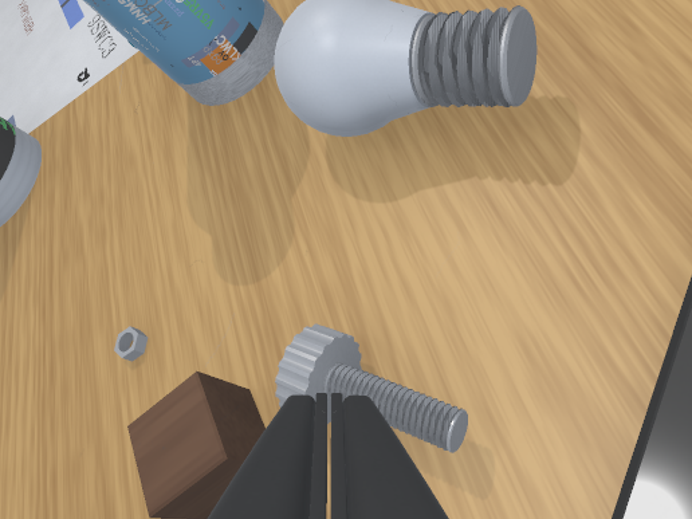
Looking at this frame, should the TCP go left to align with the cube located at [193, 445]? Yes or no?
yes
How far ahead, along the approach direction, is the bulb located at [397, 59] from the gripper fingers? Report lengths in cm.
6.5 centimetres
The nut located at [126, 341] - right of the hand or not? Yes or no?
no
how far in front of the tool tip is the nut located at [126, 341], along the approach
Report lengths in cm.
9.9 centimetres
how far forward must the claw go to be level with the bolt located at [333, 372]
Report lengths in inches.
1.6 inches
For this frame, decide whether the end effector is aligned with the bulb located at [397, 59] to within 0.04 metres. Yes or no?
no
